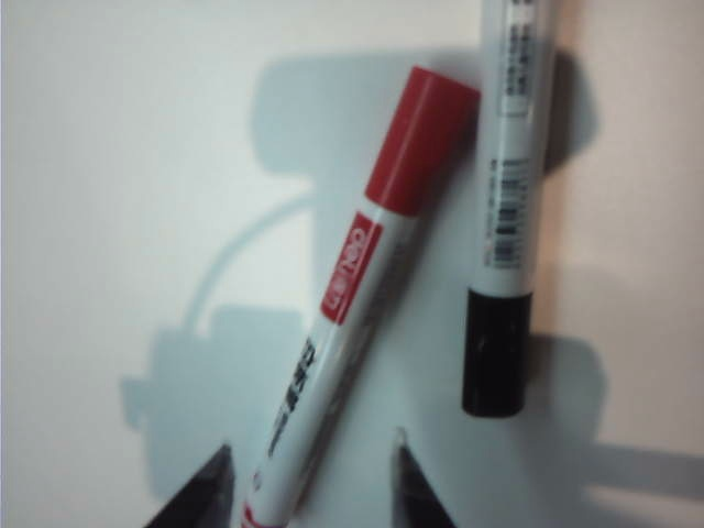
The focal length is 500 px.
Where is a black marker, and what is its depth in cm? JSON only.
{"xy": [501, 220], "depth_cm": 10.9}
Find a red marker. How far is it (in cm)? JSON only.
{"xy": [363, 276], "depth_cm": 12.1}
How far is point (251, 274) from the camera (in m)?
0.15
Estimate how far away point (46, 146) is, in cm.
15.7
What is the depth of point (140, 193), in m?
0.15
